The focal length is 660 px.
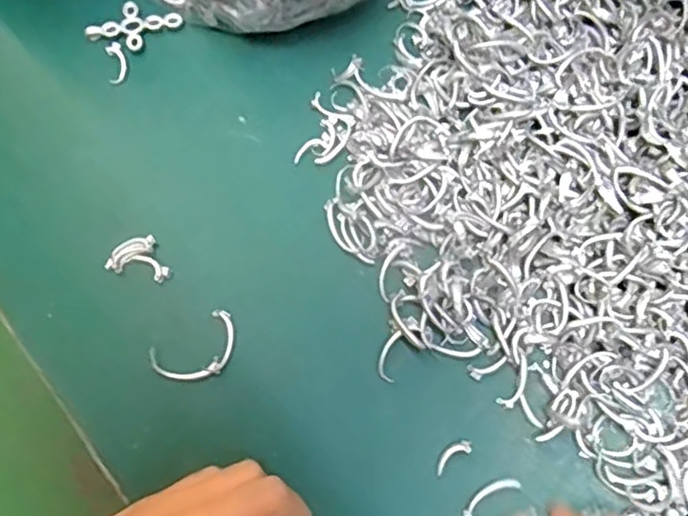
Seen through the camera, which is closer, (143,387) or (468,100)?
(143,387)

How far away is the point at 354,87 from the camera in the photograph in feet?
1.133

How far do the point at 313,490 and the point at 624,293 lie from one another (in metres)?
0.174

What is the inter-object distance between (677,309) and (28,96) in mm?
344

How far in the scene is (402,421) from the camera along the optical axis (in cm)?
30.5

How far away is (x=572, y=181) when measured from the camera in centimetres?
32.6

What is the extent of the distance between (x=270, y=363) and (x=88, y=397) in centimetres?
8.5

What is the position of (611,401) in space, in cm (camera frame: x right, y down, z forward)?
(12.6, 6.8, 31.0)

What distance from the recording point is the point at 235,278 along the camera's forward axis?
32.2cm

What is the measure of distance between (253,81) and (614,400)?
0.242m

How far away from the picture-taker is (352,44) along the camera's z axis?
0.355m

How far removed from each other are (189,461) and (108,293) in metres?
0.089

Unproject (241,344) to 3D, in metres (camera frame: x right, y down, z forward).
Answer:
(-0.049, 0.041, 0.313)

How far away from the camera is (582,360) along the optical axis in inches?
12.32

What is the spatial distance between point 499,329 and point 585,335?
0.040 metres

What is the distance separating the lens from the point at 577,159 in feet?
1.068

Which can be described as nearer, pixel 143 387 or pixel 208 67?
pixel 143 387

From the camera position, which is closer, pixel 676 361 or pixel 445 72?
pixel 676 361

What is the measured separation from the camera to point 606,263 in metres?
0.321

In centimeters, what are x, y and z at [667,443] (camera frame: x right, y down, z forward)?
(15.1, 8.7, 30.8)

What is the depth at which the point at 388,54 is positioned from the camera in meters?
0.356
